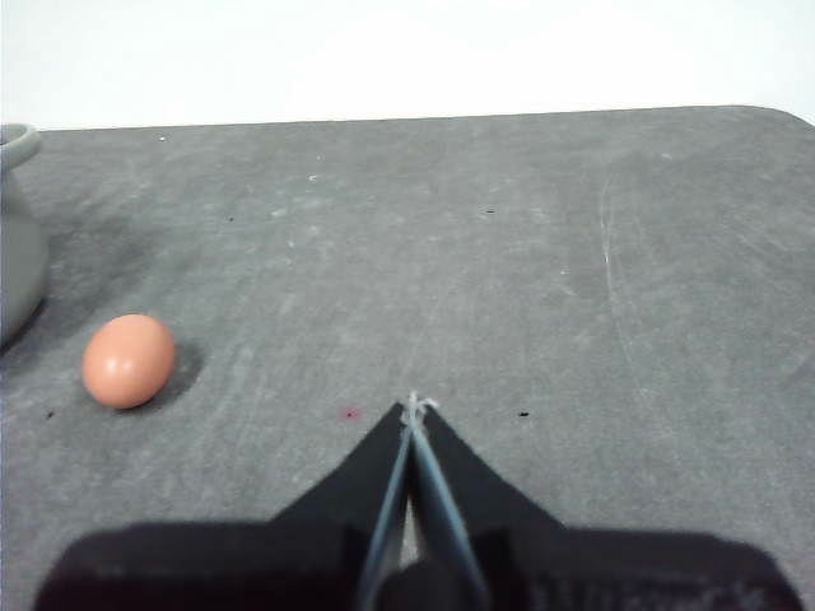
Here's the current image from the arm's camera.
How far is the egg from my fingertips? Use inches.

8.3 inches.

